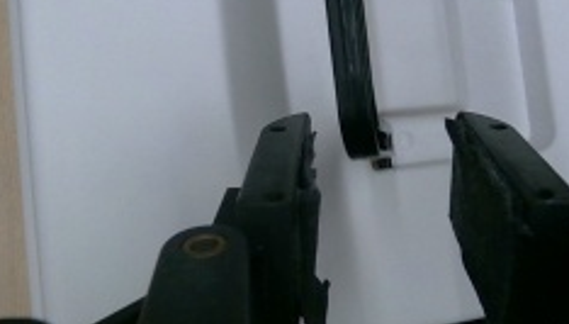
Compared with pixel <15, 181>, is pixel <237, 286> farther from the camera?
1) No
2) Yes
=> 1
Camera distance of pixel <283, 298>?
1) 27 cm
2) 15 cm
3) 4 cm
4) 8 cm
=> 4
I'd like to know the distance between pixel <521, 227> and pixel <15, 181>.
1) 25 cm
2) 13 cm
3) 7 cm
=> 1
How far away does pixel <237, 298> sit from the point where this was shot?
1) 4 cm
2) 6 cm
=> 2
